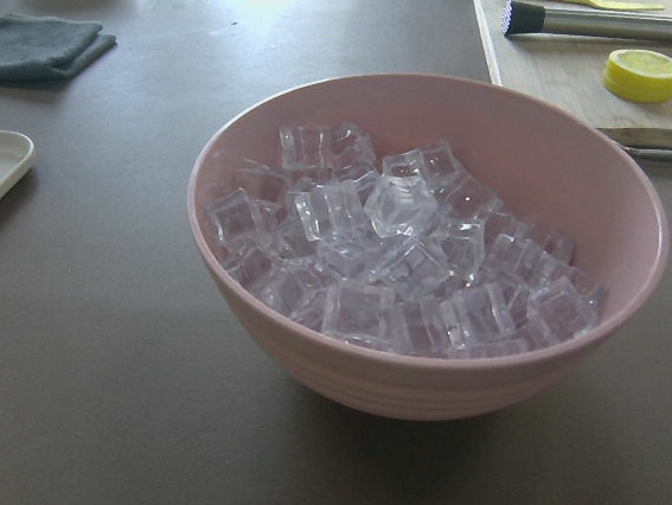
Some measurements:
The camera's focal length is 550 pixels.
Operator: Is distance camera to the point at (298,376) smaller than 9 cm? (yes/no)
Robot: no
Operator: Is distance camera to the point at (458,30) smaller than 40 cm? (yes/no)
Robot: no
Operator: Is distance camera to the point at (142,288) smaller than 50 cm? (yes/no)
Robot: yes
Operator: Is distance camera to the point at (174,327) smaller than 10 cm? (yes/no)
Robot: no
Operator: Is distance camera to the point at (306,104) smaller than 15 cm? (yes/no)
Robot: no
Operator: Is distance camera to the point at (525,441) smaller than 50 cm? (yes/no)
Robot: yes
